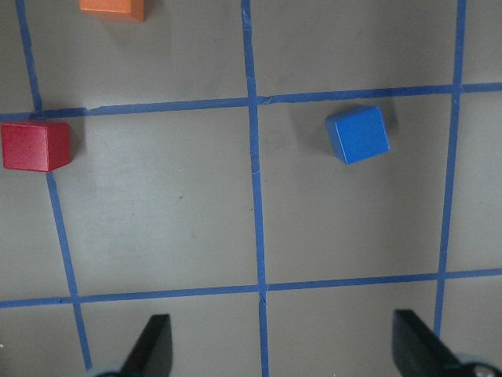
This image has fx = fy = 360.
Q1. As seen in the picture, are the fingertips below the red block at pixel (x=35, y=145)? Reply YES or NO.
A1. YES.

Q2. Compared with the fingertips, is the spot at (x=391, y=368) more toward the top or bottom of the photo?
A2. Bottom.

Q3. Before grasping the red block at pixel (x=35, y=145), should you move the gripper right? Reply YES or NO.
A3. NO.

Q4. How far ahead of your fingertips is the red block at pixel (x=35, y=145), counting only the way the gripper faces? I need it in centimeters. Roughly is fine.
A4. 23 cm.

